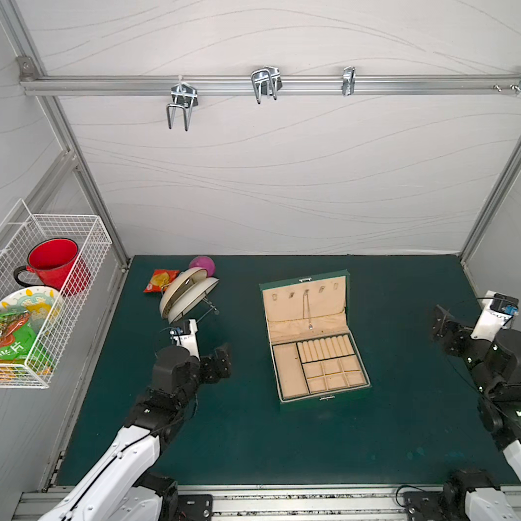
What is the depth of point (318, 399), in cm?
86.1
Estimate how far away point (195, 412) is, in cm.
74.0
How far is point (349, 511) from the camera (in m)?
0.770
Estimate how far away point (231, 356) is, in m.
0.808
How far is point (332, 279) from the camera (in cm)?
90.7
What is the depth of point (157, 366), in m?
0.616
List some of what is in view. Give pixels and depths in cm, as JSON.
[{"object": "silver jewelry chain", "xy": [311, 328], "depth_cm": 96.5}, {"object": "white wire basket", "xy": [56, 260], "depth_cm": 67.3}, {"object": "pink ball", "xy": [204, 262], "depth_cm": 114.5}, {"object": "red snack packet", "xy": [160, 279], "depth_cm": 114.8}, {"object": "cream plate front", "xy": [204, 289], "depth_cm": 91.4}, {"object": "red mug", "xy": [57, 264], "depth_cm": 66.6}]
